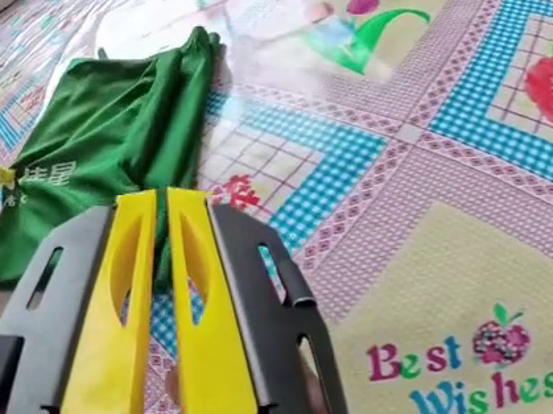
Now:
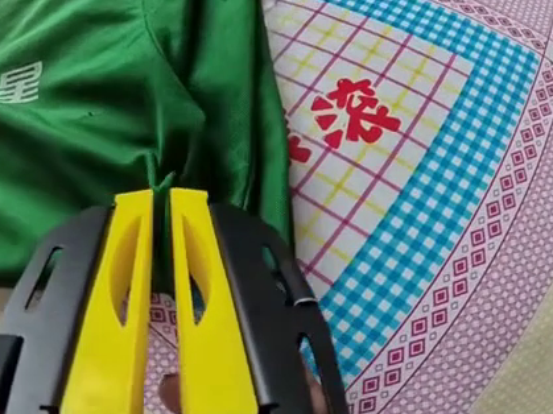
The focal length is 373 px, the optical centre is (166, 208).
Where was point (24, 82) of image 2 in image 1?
[64, 173]
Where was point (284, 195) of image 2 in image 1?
hidden
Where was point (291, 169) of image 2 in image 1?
hidden
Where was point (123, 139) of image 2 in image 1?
hidden
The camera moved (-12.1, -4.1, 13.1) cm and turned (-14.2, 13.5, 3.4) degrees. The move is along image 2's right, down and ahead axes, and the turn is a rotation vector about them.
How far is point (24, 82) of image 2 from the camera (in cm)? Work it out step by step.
Match in image 1: (64, 173)
Lens distortion: too large to triangulate
Depth by eye ≈ 25.3 cm
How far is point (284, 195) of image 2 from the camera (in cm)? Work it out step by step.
Match in image 1: hidden, so can't triangulate
Depth by eye ≈ 17.7 cm
